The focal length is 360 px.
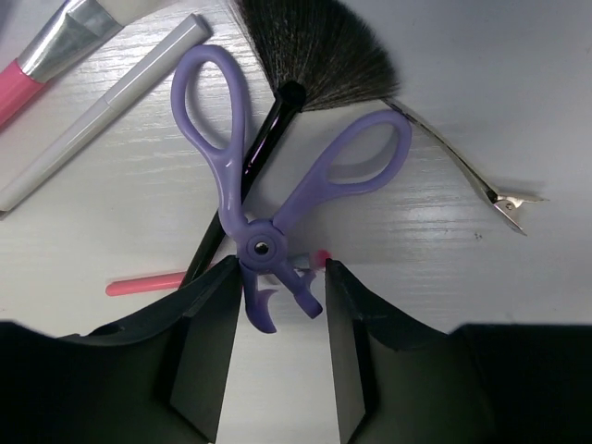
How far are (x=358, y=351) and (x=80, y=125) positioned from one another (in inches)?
5.16

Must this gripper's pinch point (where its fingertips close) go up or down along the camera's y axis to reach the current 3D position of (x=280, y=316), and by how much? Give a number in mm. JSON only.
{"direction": "down", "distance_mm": 27}

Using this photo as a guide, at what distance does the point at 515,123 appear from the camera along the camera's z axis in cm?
12.7

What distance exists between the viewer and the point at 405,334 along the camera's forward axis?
0.073m

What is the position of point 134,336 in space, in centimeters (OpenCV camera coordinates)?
(-3.1, 2.1, 6.9)

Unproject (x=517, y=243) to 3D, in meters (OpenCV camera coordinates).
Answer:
(0.091, 0.008, 0.147)

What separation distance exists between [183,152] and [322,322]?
98 mm

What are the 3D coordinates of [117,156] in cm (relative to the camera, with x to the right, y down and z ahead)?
(-7.0, -2.7, 14.2)

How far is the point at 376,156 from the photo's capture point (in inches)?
5.33

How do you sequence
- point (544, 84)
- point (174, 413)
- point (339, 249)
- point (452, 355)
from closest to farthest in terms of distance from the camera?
point (452, 355) < point (174, 413) < point (544, 84) < point (339, 249)

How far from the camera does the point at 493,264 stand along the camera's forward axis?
15.2cm

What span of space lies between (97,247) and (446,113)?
0.154 metres

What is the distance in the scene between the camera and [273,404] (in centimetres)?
19.9

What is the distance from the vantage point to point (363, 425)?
0.071 meters

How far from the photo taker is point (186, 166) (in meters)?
0.142

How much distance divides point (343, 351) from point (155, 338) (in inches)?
1.78

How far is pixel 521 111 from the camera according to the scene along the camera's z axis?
125 mm

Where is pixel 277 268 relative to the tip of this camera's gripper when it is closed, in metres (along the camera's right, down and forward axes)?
(-0.001, 0.000, -0.012)

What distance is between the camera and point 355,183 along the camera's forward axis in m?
0.140

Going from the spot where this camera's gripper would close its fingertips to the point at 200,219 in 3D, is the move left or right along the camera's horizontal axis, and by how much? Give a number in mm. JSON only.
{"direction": "left", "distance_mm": 34}

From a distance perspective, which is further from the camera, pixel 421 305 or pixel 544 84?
pixel 421 305

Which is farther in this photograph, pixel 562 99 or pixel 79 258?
pixel 79 258

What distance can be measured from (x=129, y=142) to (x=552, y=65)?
15.2 cm

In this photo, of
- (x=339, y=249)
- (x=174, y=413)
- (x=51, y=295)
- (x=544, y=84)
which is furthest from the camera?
(x=51, y=295)

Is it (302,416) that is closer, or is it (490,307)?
(490,307)

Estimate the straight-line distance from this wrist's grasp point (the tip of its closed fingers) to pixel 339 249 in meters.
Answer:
0.026

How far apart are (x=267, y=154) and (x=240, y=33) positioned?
0.041 metres
